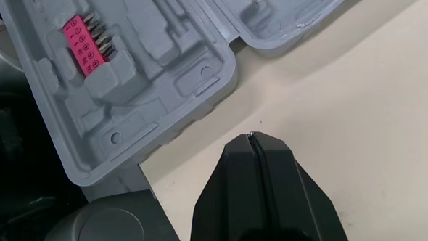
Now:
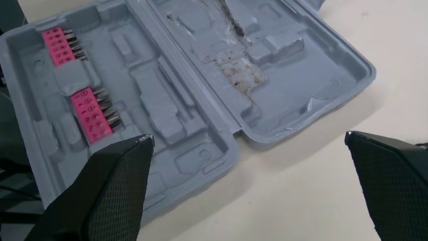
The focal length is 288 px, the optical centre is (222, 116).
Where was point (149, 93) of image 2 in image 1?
[137, 9]
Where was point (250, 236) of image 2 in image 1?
hidden
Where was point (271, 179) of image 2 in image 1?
[286, 92]
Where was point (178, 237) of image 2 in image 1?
[182, 164]
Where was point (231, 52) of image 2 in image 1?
out of view
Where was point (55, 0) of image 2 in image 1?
out of view
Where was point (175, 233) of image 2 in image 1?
[179, 160]
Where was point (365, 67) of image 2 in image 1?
out of view
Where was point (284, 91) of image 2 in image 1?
out of view
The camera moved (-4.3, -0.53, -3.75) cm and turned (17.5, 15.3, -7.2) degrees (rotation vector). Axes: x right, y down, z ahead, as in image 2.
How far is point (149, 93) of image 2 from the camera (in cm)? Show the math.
Same point in image 1: (137, 9)
Lens distortion: small
With the camera's turn undone = (137, 9) rotated by (-17.5, -15.3, 7.2) degrees = (64, 80)
Shift in x = 64 - 149 = -85 px
Pixels from centre = 64 - 222 = -158 px
Depth = (focal length · move right - pixels from centre · move ahead) / shift = (288 · (-4.3) - (-158) · (-3.75)) / (-85) = (-1238.4 - 592.5) / (-85) = -1830.9 / (-85) = 21.5 cm
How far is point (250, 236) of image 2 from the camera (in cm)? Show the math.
Same point in image 1: hidden, so can't triangulate
Estimated depth ≈ 17.7 cm
